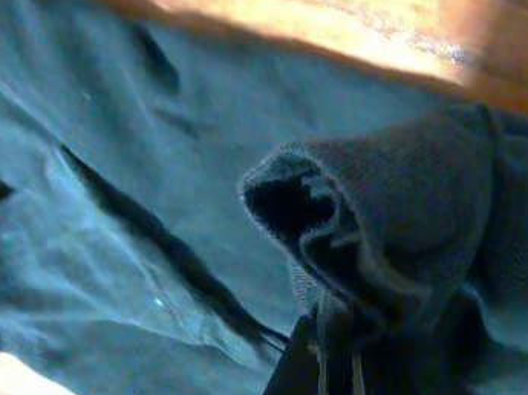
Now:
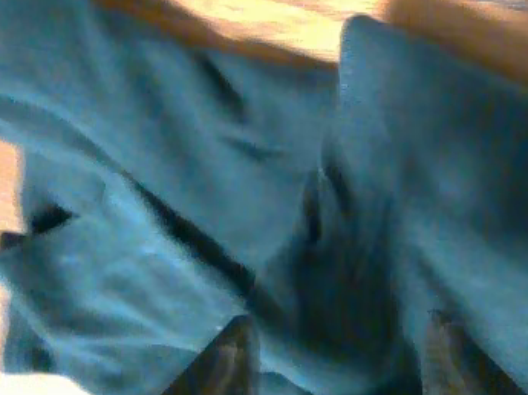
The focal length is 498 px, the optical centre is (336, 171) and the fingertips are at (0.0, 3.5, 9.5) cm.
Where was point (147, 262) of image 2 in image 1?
[87, 237]
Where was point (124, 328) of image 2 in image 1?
[66, 303]
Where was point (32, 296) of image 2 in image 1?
out of view
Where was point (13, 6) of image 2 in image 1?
out of view
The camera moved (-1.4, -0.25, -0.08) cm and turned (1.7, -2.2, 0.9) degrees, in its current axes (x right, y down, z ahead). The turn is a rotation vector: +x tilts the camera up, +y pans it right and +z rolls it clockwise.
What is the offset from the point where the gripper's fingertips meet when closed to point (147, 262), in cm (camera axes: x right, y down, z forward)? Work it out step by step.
Same point in image 1: (87, 237)
Lens distortion: small
Without the rotation = (87, 237) rotated by (-1.7, 2.2, -0.9) degrees = (111, 254)
Parallax in x = 111 - 147 = -36 px
Pixels from centre = 111 - 336 = -225 px
Depth = (focal length * move right - pixels from centre * move ahead) / parallax = (498 * (-1.4) - (-225) * (-0.08)) / (-36) = (-697.2 - 18) / (-36) = -715.2 / (-36) = 19.9 cm
Right of the camera = (x - centre x) * depth / focal length = (147 - 336) * 19.9 / 498 = -7.6 cm
Down from the camera = (y - centre y) * depth / focal length = (262 - 171) * 19.9 / 498 = 3.6 cm
Offset = (right, down, depth) - fingertips = (-7.6, 3.6, 19.9) - (0.0, 3.5, 9.5) = (-7.6, 0.1, 10.4) cm
Would the fingertips close on that exact spot? no
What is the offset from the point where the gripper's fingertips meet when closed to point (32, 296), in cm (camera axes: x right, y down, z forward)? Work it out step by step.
Same point in image 1: out of view, so can't triangulate
Depth by eye ≈ 21.2 cm
Right of the camera ≈ -13.1 cm
Down from the camera ≈ 5.4 cm
Offset = (right, down, depth) - fingertips = (-13.1, 5.4, 21.2) - (0.0, 3.5, 9.5) = (-13.1, 1.9, 11.7) cm
Would the fingertips close on that exact spot? no
